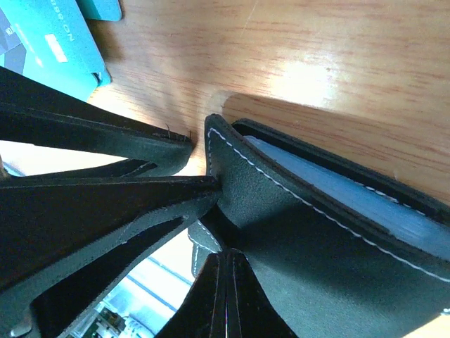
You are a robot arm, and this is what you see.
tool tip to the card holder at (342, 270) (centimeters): 3.9
